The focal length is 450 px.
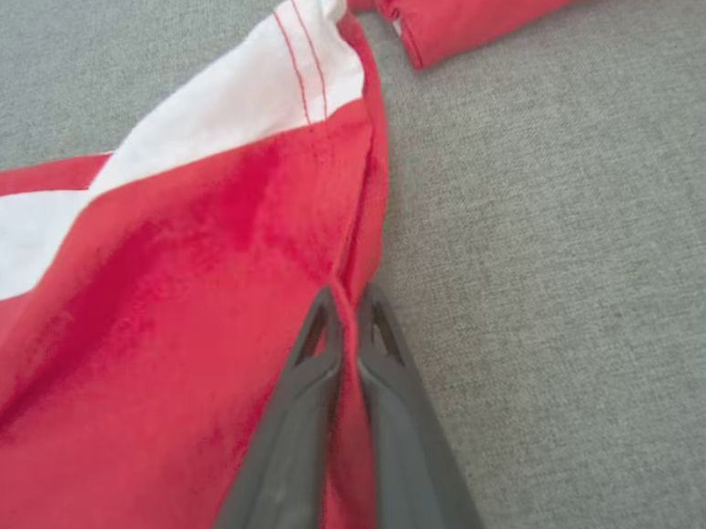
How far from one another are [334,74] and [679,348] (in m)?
0.12

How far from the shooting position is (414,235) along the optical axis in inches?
5.34

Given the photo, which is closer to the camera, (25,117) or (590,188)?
(590,188)

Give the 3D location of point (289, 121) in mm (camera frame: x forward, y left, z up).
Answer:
(131, 18, 41)

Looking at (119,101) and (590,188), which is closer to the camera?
(590,188)

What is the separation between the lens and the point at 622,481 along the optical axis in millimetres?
105

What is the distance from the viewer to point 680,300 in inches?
4.59

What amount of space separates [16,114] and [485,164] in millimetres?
192

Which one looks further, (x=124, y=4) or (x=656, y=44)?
(x=124, y=4)

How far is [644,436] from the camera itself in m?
0.11

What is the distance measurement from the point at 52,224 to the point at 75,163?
2.6cm

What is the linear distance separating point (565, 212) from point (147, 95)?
159mm

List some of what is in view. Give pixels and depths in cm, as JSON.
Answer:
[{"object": "red cloth", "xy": [55, 306], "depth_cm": 12.5}]

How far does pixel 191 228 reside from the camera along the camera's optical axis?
0.13 meters

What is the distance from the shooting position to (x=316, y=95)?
0.448 ft

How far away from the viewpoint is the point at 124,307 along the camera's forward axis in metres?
0.14

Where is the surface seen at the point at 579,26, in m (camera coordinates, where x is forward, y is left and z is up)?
(0.153, -0.077, 0.081)

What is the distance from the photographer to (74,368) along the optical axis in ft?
0.45
